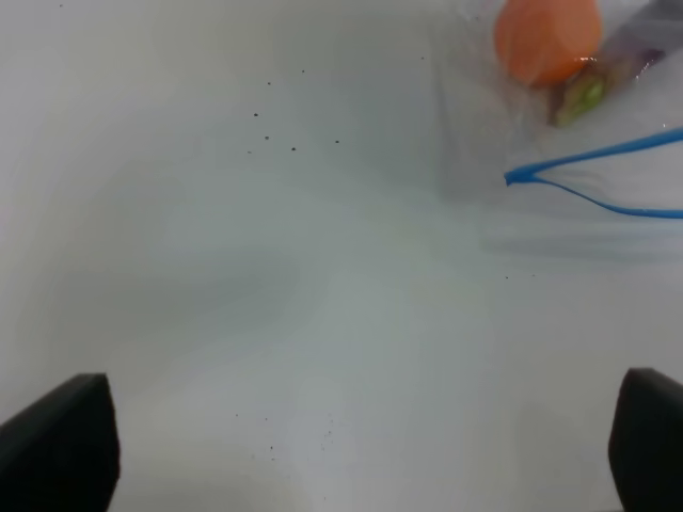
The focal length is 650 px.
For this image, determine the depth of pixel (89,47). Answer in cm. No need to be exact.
51
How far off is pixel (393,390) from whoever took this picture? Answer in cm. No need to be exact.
40
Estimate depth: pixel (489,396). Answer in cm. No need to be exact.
40
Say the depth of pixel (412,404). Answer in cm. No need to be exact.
40
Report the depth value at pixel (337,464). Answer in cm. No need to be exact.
38
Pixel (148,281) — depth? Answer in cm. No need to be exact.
44
